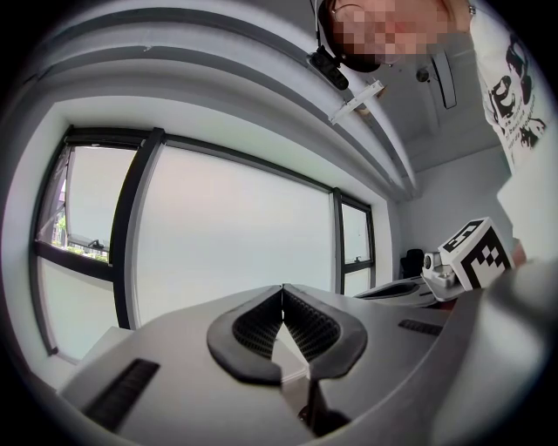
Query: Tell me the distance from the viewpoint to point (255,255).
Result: 87.8 centimetres or so.
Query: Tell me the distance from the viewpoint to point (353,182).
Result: 123.4 centimetres or so.
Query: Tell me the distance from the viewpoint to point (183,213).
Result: 68.4 centimetres or so.
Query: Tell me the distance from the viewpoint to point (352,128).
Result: 81.9 centimetres or so.
